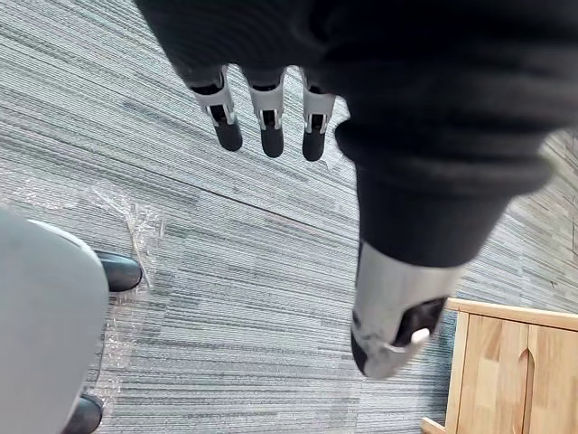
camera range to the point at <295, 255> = 0.666m
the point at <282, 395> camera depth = 0.612m
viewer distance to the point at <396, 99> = 0.047m
